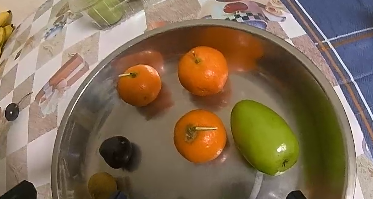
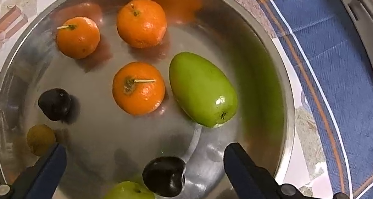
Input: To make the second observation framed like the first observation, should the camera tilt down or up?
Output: up
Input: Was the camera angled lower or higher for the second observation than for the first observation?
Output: lower
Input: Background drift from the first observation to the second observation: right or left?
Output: left
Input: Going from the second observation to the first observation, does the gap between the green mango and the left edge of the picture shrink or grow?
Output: grow
